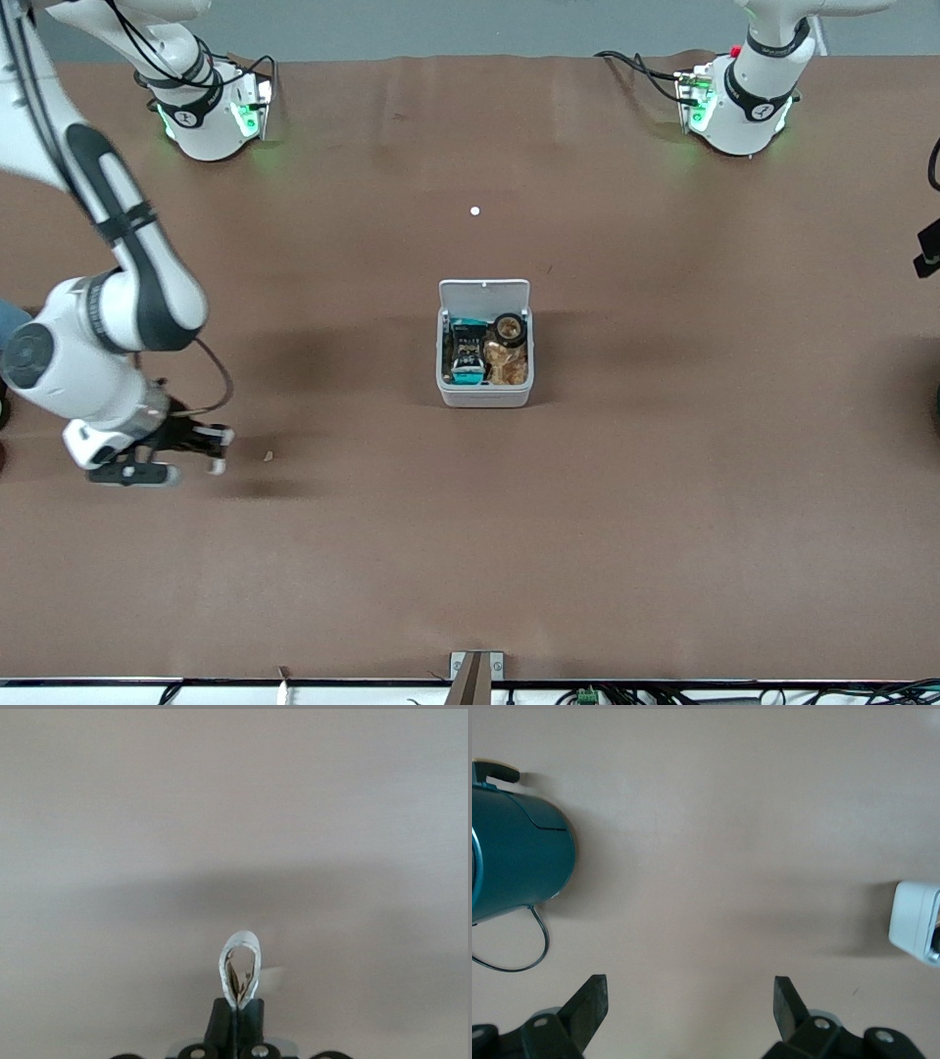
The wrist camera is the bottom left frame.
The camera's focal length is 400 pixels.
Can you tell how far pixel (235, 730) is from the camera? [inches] Roughly 9.9 inches
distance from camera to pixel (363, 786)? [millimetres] Roughly 231 millimetres
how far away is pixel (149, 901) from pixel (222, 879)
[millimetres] Roughly 54 millimetres
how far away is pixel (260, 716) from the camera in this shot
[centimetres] Roughly 24.5 centimetres
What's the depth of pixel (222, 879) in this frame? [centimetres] Roughly 25.9 centimetres
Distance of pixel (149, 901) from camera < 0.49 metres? Yes
